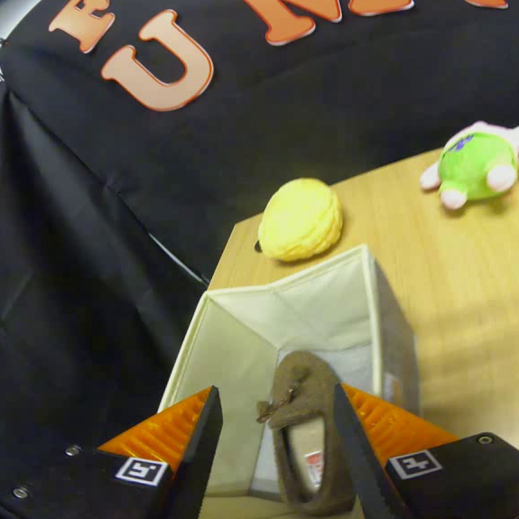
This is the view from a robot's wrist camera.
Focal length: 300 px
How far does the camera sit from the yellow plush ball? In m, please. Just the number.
0.48
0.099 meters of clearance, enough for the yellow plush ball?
No
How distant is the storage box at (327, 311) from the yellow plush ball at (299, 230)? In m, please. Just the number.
0.22
